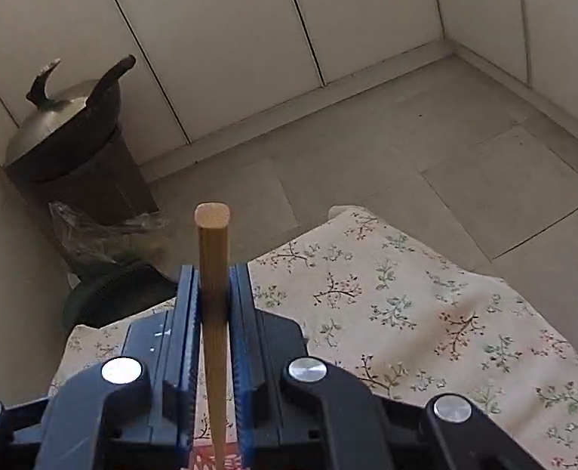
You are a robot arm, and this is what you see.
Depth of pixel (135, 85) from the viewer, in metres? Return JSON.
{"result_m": 1.065}
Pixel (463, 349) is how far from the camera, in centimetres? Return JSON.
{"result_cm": 43.3}
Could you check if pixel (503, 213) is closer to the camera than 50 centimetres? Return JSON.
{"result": false}
